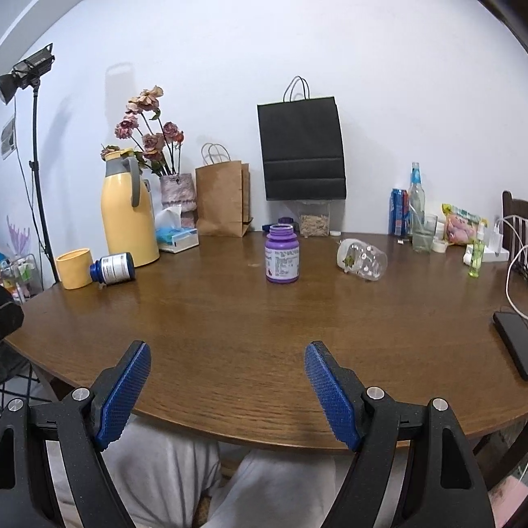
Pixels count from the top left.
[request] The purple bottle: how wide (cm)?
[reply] 6.2 centimeters
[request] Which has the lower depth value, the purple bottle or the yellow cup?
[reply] The purple bottle
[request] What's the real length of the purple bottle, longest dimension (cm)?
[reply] 10.7 centimeters
